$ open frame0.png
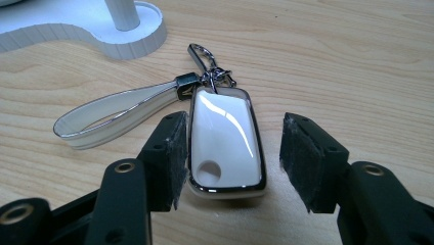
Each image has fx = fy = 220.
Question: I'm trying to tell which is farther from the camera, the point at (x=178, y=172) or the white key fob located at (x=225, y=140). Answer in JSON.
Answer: {"value": "white key fob located at (x=225, y=140)"}

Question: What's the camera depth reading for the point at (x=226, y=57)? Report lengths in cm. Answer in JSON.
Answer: {"value_cm": 17.7}

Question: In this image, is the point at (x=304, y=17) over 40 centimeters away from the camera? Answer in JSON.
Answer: {"value": false}

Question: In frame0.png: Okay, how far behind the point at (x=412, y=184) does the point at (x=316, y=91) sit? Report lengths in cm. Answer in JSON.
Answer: {"value_cm": 3.5}

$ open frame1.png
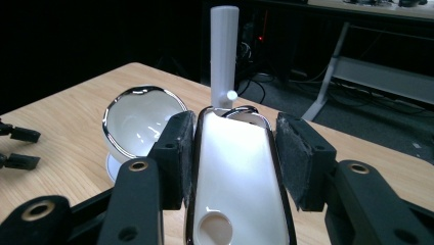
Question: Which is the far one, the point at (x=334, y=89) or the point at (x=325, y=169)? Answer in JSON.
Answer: {"value": "point at (x=334, y=89)"}

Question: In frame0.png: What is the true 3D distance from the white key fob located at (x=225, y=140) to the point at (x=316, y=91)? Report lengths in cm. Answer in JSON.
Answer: {"value_cm": 8.2}

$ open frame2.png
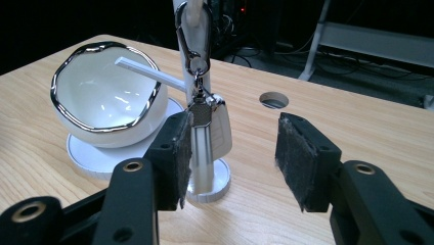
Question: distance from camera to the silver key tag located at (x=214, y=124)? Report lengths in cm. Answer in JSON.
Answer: {"value_cm": 17.5}

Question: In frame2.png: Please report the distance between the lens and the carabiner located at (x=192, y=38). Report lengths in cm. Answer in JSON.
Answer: {"value_cm": 13.6}

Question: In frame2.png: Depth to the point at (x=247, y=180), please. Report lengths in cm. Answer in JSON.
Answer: {"value_cm": 26.7}

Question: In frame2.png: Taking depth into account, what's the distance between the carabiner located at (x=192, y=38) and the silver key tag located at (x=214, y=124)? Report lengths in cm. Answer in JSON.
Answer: {"value_cm": 6.8}

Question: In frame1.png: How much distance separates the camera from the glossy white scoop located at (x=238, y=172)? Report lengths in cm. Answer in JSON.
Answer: {"value_cm": 7.9}

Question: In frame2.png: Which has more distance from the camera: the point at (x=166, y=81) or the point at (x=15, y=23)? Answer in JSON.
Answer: {"value": "point at (x=15, y=23)"}

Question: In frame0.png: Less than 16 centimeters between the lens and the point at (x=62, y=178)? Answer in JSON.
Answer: {"value": true}

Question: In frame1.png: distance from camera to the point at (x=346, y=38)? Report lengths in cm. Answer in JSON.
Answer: {"value_cm": 138.0}

